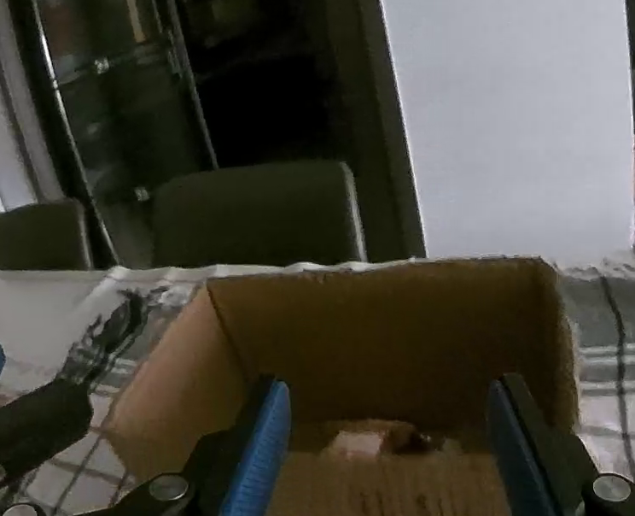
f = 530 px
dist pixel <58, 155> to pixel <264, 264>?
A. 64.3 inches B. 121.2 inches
A. 64.3 inches
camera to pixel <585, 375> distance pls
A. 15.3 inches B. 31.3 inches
A. 15.3 inches
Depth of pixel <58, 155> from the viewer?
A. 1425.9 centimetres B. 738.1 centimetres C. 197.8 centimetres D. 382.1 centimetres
C. 197.8 centimetres
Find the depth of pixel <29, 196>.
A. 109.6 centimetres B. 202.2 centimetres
B. 202.2 centimetres
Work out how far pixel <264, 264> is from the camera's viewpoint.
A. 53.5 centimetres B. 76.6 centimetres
B. 76.6 centimetres
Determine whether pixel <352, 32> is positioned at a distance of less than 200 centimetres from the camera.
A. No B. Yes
B. Yes
